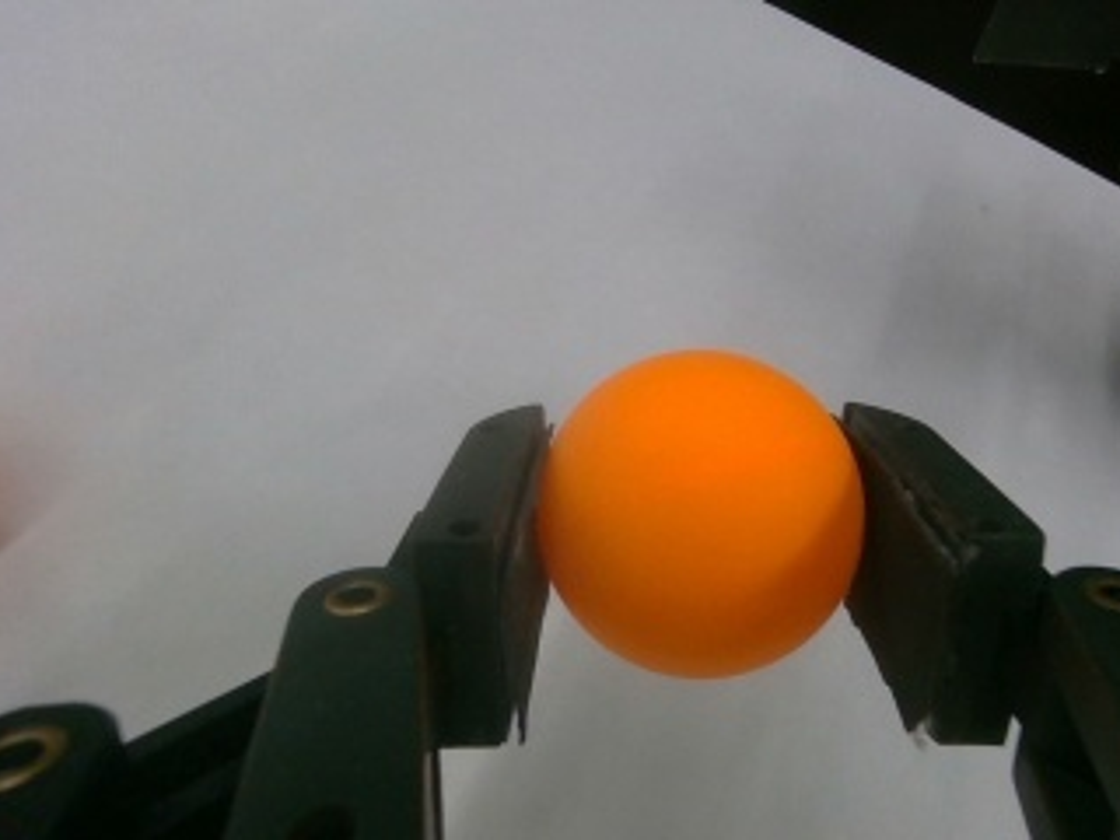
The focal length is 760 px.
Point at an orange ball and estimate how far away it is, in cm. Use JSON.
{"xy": [705, 498], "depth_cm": 6.9}
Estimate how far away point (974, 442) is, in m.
0.24
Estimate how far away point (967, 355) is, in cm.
26.0
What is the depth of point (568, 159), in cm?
26.5
